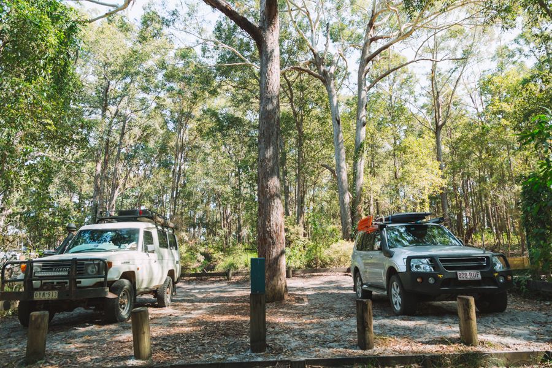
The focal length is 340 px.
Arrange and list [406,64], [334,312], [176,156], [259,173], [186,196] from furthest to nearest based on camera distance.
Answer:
[186,196], [176,156], [406,64], [259,173], [334,312]

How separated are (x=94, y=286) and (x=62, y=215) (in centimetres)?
573

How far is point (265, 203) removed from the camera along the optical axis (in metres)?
8.62

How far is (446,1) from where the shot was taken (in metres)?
15.8

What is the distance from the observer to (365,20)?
25062 mm

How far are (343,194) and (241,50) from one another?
1315 centimetres

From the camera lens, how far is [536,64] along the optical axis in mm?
25359

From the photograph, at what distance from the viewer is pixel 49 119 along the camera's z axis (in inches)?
349

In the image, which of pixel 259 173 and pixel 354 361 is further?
pixel 259 173

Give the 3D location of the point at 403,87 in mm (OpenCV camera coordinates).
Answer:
(12990, -9813, 34375)

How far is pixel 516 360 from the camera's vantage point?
12.7 ft

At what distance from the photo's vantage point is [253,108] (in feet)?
107

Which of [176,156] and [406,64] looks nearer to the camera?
[406,64]

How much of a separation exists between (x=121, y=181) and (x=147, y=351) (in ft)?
135

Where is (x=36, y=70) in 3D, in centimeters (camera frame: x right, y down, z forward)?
(-606, -286, 856)

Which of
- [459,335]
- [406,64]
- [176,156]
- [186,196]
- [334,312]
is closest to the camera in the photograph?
[459,335]

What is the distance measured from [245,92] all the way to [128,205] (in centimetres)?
2503

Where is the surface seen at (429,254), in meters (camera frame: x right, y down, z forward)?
(2.75, 1.27, 6.09)

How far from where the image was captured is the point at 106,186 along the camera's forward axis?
4241 centimetres

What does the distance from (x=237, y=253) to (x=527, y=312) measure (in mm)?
18873

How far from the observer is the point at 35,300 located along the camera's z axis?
6121 millimetres

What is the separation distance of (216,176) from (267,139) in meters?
31.8

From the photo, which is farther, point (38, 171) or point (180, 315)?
point (38, 171)
